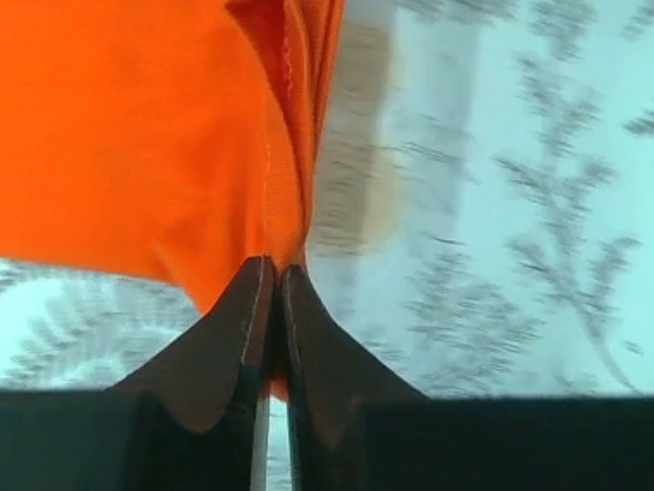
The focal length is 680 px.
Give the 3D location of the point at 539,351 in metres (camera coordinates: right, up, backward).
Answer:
(0.067, -0.033, -0.220)

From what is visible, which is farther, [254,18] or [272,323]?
[254,18]

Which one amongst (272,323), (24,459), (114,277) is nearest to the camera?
(24,459)

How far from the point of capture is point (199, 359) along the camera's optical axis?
0.090 m

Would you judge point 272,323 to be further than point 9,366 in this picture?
No

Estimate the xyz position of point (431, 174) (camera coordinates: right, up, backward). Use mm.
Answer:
(33, 23, -214)

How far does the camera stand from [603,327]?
219 mm

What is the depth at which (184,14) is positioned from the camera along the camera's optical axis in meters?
0.206

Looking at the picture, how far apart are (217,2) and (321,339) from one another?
14.2 centimetres

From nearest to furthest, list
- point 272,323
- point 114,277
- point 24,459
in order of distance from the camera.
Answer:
point 24,459 → point 272,323 → point 114,277

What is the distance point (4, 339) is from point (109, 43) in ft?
0.347

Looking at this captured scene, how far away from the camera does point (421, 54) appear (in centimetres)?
20.9

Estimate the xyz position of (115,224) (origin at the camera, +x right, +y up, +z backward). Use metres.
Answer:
(-0.069, 0.007, -0.216)

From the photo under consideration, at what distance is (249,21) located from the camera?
0.196m

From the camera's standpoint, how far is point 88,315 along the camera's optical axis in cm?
22.2

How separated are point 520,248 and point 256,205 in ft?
0.275

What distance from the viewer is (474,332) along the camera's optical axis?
0.220 m

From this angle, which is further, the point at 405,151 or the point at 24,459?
the point at 405,151

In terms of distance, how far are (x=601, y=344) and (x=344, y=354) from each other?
15.2 cm

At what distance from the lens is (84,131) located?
0.696ft

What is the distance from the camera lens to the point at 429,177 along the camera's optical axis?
21.4 centimetres

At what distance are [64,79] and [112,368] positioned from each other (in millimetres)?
97

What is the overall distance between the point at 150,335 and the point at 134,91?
8.0 cm
